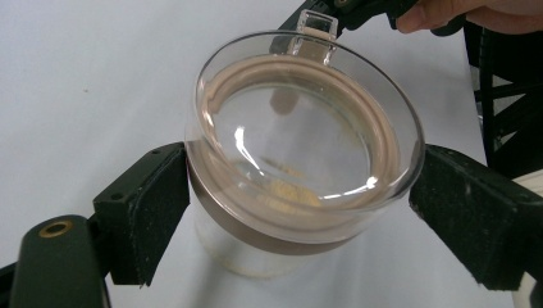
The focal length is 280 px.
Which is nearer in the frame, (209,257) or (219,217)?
(219,217)

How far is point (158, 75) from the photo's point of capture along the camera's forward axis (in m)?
0.22

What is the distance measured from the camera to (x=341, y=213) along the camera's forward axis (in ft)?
0.26

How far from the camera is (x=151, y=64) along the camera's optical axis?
0.22 metres

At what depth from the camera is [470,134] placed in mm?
255

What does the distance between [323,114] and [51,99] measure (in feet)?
0.63

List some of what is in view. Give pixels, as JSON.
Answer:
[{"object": "jar", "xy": [288, 193]}]

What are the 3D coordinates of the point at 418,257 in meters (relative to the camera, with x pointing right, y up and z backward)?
(0.099, -0.069, -0.186)

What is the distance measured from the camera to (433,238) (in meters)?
0.20

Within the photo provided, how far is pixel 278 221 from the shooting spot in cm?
7.8

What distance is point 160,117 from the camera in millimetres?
199

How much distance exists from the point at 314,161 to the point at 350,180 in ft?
0.04

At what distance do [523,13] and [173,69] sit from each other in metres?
0.24

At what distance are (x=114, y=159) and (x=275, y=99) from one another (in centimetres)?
13.0

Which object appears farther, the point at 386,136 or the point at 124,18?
the point at 124,18

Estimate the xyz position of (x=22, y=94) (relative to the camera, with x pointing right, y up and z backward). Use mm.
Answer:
(-169, 40, -187)

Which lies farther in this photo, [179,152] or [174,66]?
[174,66]

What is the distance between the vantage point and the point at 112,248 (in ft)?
0.22
